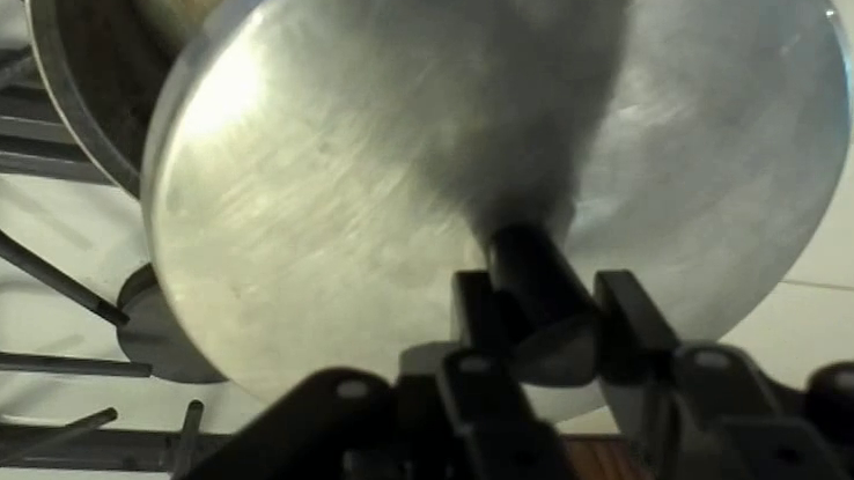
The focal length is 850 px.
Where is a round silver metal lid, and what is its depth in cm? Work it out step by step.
Location: (530, 46)
Edge pixels: (146, 156), (846, 60)
Size in the image = sqrt((846 - 146)^2 + (156 - 60)^2) = 707 px
Actual size: about 14.1 cm
Distance from the camera = focal length * actual size / size in the image = 850 * 14.1 / 707 = 17.0 cm
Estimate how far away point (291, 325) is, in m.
0.193
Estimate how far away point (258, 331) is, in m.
0.193
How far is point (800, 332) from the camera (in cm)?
48.4
